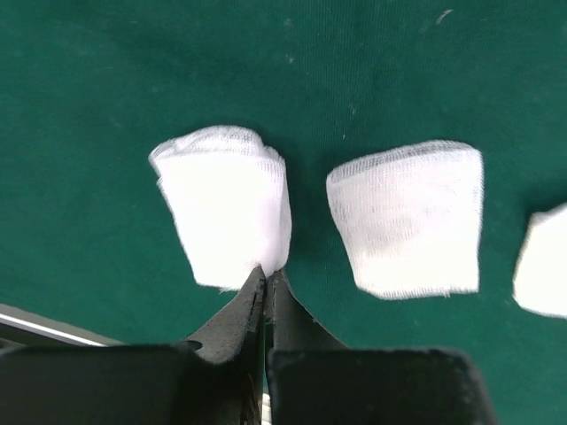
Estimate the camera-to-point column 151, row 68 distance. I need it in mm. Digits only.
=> 110
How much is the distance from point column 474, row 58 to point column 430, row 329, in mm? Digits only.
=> 128
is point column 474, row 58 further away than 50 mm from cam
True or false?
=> True
